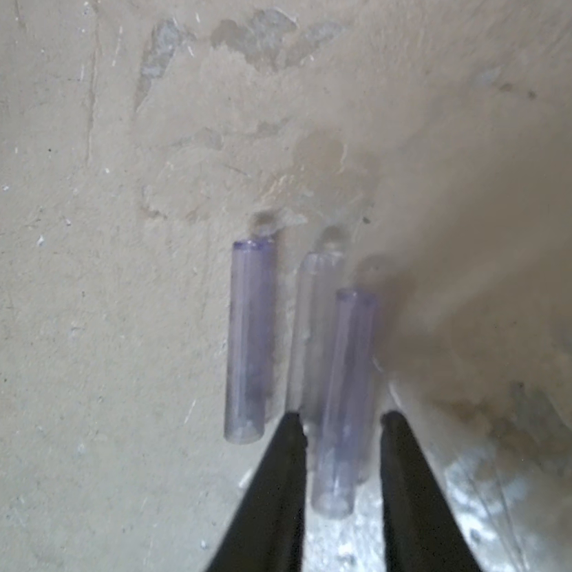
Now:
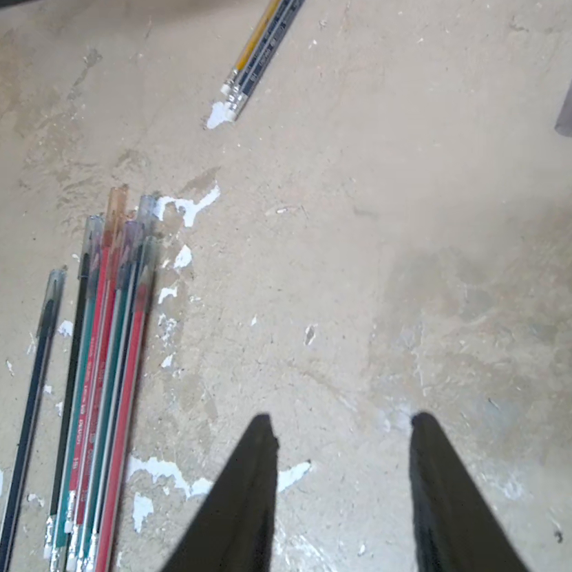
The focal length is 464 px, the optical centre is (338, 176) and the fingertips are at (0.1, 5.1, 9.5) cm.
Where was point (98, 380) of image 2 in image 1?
out of view
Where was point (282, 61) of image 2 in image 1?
out of view
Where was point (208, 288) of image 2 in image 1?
out of view
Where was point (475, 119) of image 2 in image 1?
[136, 391]
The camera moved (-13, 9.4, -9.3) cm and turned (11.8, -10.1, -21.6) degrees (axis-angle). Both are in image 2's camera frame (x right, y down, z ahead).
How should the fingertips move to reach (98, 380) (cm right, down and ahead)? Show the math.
Same point in image 1: out of view, so can't triangulate
Depth ≈ 28.9 cm
Right of the camera ≈ -15.0 cm
Down from the camera ≈ 11.9 cm
Offset = (right, down, depth) - fingertips = (-15.0, 11.9, 28.9) - (0.1, 5.1, 9.5) = (-15.1, 6.8, 19.4) cm
Between the fingers? no
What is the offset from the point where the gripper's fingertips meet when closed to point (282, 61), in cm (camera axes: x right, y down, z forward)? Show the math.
Same point in image 1: out of view, so can't triangulate
Depth ≈ 32.3 cm
Right of the camera ≈ -3.9 cm
Down from the camera ≈ -7.4 cm
Offset = (right, down, depth) - fingertips = (-3.9, -7.4, 32.3) - (0.1, 5.1, 9.5) = (-4.0, -12.5, 22.8) cm
Between the fingers? no
